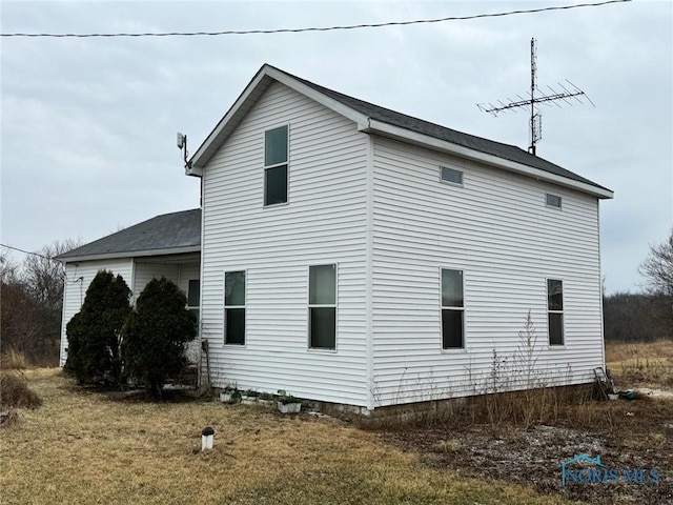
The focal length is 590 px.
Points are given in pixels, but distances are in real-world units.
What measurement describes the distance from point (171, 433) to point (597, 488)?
16.3 feet

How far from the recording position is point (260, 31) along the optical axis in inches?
408

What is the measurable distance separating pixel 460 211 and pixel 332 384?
12.0ft

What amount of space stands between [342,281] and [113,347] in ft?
17.6

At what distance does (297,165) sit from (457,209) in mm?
2832

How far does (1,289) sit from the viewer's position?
2231cm

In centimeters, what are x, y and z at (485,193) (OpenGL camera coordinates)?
(267, 107, -1053)

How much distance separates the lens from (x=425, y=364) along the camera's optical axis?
9.09 meters

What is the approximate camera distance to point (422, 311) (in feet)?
30.1

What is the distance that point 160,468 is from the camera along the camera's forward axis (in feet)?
19.2

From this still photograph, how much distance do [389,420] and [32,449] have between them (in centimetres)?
457

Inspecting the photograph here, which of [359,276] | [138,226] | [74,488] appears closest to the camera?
[74,488]

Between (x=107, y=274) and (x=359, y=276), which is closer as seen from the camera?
(x=359, y=276)

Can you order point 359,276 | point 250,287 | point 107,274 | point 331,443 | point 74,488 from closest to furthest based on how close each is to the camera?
point 74,488, point 331,443, point 359,276, point 250,287, point 107,274

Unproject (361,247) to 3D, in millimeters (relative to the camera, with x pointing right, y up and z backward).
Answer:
(363, 70, -8625)

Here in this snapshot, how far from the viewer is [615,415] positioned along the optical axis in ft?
32.1

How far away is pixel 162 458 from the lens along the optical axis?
6258mm

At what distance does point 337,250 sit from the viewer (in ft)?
29.6

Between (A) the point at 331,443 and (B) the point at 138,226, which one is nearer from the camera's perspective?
(A) the point at 331,443

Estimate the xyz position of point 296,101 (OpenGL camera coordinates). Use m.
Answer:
(-0.69, 2.58, -10.05)

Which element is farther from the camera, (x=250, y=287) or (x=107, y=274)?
(x=107, y=274)

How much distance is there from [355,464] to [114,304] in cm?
748

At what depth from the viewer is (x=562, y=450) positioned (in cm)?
687
